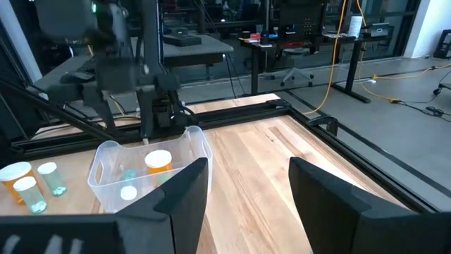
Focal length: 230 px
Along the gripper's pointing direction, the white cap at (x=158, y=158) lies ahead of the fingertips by 259 mm.
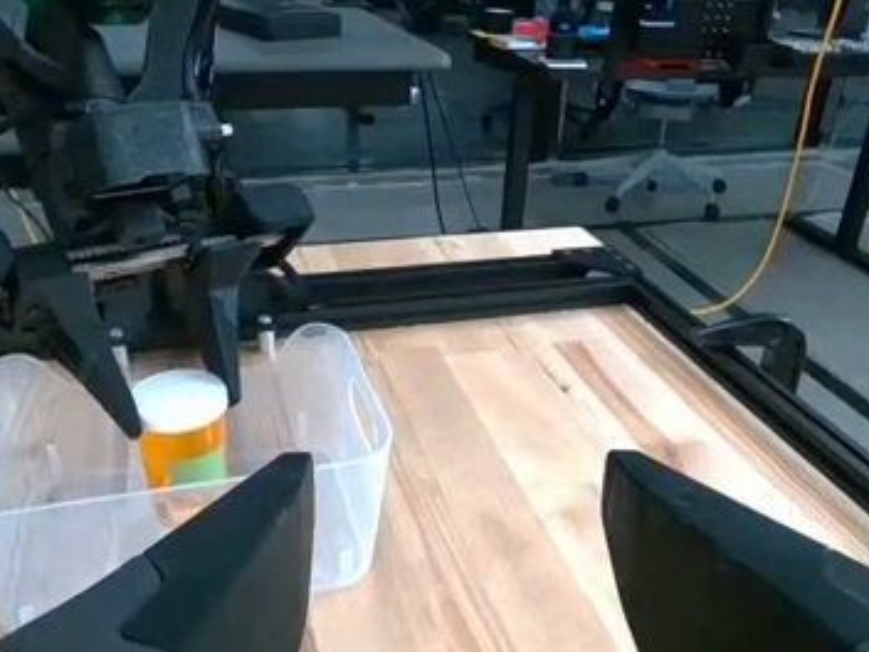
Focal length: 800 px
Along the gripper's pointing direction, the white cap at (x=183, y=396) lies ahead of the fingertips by 238 mm.
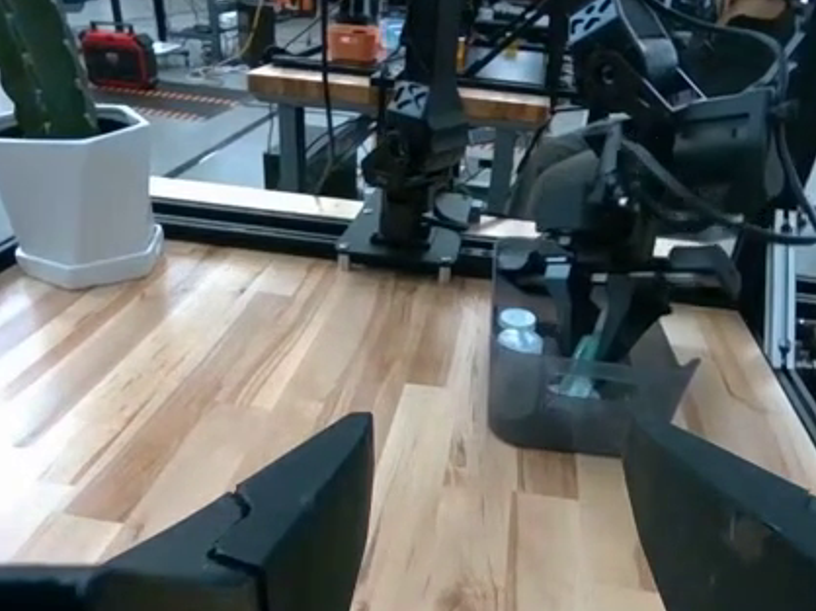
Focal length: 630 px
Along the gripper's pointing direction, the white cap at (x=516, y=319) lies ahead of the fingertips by 344 mm.
